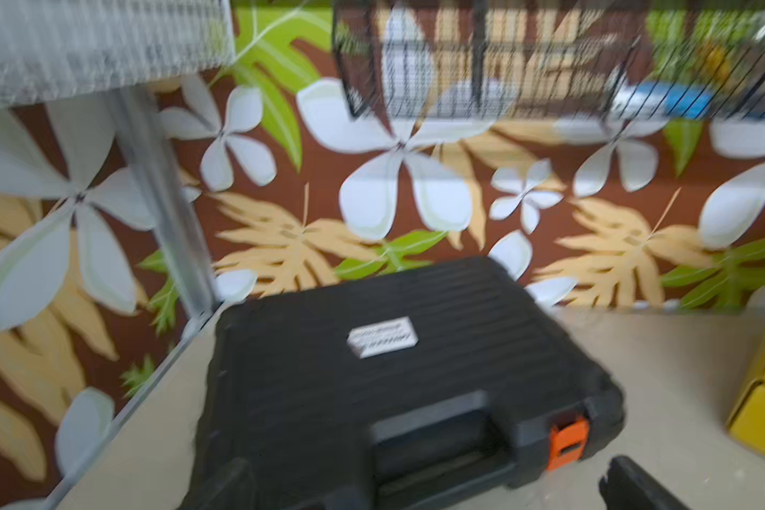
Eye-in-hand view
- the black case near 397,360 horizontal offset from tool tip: Left by 35 mm.
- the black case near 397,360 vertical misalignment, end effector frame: Down by 141 mm.
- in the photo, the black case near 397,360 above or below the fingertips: Above.
